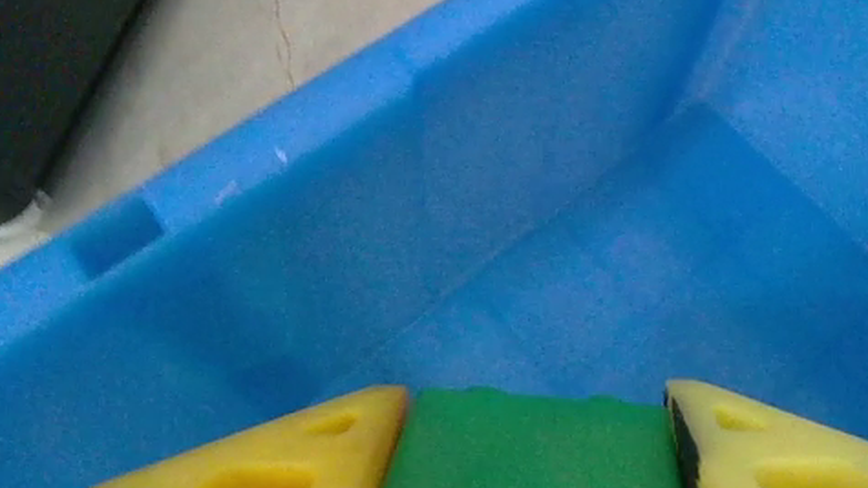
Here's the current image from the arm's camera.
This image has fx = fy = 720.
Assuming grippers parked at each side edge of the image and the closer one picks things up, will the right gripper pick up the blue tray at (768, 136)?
yes
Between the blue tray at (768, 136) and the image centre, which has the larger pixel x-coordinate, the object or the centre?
the object
